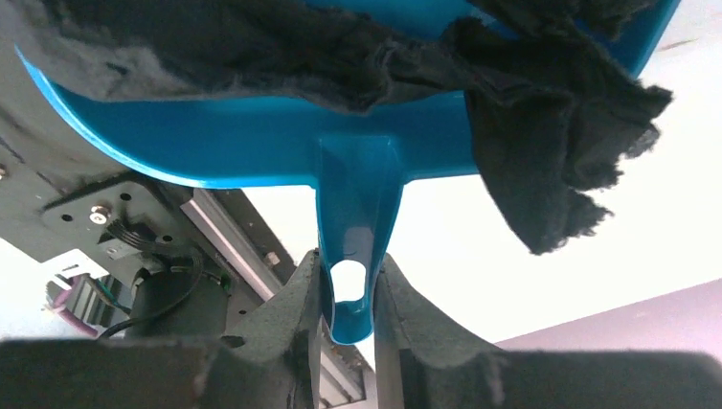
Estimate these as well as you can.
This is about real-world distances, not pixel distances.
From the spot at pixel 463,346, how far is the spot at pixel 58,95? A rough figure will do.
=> about 86 mm
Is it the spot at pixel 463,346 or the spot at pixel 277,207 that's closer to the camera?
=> the spot at pixel 463,346
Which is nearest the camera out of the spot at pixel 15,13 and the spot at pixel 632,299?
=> the spot at pixel 15,13
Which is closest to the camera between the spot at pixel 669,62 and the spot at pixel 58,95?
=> the spot at pixel 58,95
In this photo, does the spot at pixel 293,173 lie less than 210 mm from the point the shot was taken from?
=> yes
